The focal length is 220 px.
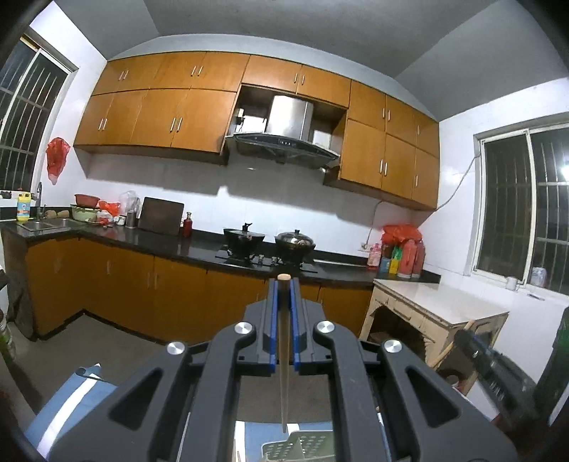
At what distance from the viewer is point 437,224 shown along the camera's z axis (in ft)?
5.680

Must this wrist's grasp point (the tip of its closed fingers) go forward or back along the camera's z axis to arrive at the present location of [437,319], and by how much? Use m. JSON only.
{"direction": "forward", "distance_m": 0.640}

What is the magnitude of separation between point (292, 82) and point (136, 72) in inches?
57.67

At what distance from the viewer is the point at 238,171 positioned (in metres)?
1.831

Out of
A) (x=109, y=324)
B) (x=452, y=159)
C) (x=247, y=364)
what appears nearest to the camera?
(x=247, y=364)

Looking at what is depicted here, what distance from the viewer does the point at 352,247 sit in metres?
2.026

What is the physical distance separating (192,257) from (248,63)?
158.6cm

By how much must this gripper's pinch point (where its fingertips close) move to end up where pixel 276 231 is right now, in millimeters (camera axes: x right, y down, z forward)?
(-68, -35, 1778)

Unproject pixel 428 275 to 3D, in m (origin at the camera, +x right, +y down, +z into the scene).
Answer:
(1.373, 0.416, 1.720)

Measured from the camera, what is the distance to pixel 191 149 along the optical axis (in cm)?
141.4

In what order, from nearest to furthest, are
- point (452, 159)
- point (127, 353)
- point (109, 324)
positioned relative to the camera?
1. point (127, 353)
2. point (109, 324)
3. point (452, 159)

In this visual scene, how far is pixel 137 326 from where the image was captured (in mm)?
1268

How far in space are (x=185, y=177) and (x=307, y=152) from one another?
108.5 cm

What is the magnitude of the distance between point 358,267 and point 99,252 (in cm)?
218.2

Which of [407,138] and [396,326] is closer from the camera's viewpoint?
[396,326]

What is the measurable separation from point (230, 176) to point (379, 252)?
1551mm

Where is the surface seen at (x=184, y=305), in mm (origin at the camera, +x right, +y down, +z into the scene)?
(-670, 495, 1302)

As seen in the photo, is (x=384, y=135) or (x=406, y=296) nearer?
(x=406, y=296)

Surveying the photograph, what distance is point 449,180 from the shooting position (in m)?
1.592

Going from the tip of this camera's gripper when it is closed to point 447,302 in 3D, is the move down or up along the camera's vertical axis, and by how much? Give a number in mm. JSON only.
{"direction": "down", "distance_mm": 384}

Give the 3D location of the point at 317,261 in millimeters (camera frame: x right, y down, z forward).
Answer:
(299, 261, 1909)

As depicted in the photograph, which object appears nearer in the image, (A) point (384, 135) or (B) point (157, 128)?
(B) point (157, 128)

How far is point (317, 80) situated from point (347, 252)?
62.68 inches

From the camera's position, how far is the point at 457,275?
1.389m

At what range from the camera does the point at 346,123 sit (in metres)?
1.560

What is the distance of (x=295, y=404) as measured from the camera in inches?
40.48

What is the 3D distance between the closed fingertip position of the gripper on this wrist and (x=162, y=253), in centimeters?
136.9
